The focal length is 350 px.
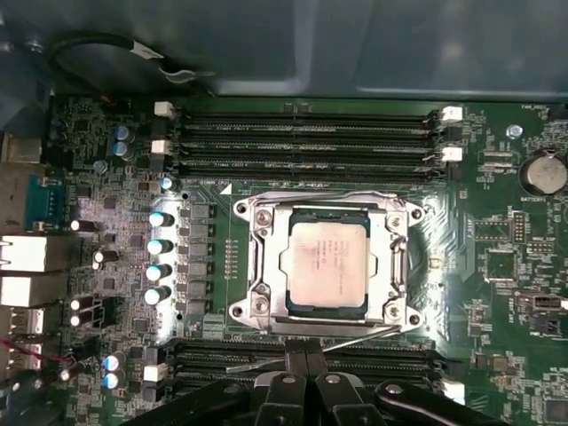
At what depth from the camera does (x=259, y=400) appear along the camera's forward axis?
0.10m

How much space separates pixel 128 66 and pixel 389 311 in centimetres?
17.7

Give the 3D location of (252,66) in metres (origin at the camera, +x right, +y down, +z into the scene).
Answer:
(-0.014, -0.073, 0.171)

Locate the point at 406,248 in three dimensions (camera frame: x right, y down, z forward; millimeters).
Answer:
(64, 16, 183)

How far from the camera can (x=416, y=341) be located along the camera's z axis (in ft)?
0.61

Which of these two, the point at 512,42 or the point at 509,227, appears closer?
the point at 512,42

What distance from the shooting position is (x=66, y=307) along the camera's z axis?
0.19 meters

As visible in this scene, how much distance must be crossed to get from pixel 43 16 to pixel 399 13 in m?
0.13

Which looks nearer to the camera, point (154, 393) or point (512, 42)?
point (512, 42)

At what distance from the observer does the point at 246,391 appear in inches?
4.12

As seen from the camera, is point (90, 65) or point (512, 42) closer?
point (512, 42)

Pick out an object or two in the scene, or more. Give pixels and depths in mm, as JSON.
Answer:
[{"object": "green motherboard", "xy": [497, 267], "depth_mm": 186}, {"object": "cpu", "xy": [327, 263], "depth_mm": 182}]

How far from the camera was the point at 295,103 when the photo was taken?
195 mm

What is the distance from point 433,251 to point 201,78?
15.3 centimetres

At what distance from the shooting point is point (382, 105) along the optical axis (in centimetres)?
19.1

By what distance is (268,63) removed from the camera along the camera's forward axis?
168 millimetres

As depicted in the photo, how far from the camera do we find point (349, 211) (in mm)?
187

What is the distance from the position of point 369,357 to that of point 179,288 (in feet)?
0.35
